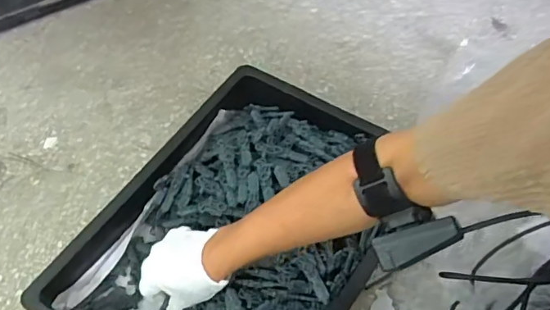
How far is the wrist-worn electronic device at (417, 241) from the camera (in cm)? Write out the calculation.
Edges: (377, 258), (458, 223)
Actual span ≈ 7.3 cm
Span in pixels = √((458 − 377)² + (258 − 223)²) = 88 px
Focal length ≈ 510 px
Distance from the camera = focal length × actual span ÷ span in pixels = 510 × 7.3 ÷ 88 = 42.3 cm
